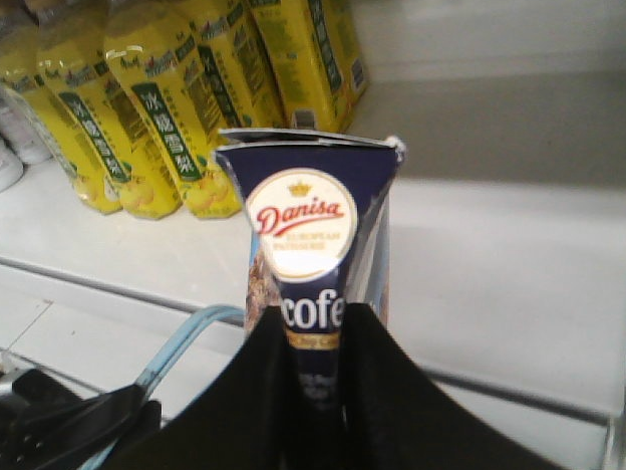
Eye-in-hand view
[request] Find out if the spot at pixel (494, 9) is farther than 30 cm from the camera
Write 1 for yes and 0 for no.
[reply] 1
[request] In the actual world, the spot at pixel (452, 39) is how far from the spot at pixel (236, 103)? Report lengths in cm.
[reply] About 24.0 cm.
[request] Say which is more distant from the camera: the spot at pixel (236, 103) or the spot at pixel (425, 337).
[reply] The spot at pixel (236, 103).
[request] Give the depth of the spot at pixel (452, 39) relative to the camera. Report lengths in cm.
[reply] About 51.0 cm.
